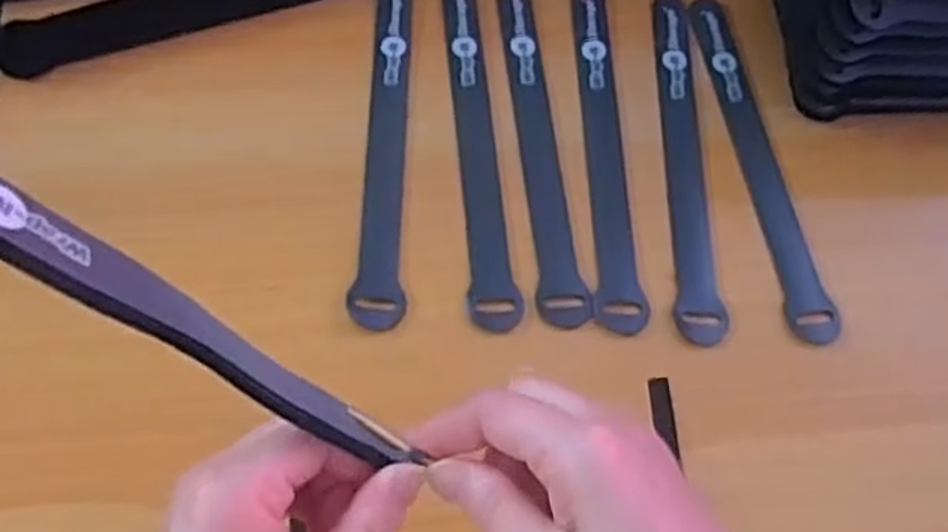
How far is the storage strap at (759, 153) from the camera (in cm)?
48.0
